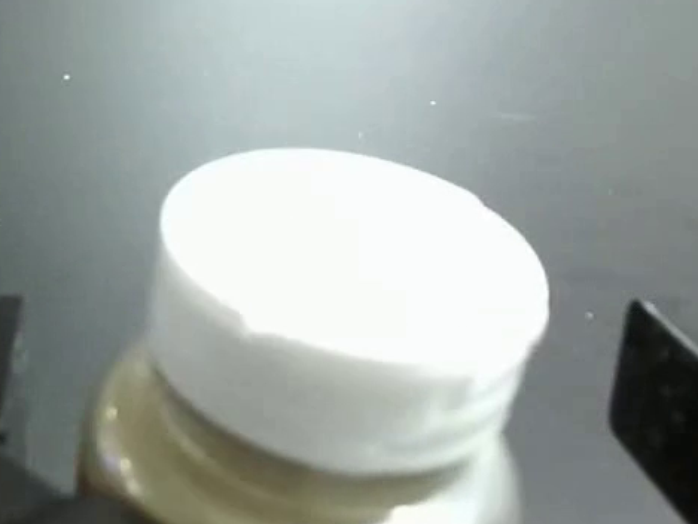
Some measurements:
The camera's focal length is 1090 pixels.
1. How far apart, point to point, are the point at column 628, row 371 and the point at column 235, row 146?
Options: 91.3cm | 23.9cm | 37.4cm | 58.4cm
23.9cm
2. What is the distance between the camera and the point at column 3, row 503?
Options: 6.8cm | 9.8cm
9.8cm
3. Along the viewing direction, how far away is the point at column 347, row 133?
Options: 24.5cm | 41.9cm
41.9cm
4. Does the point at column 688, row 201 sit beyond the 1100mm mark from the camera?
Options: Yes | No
No
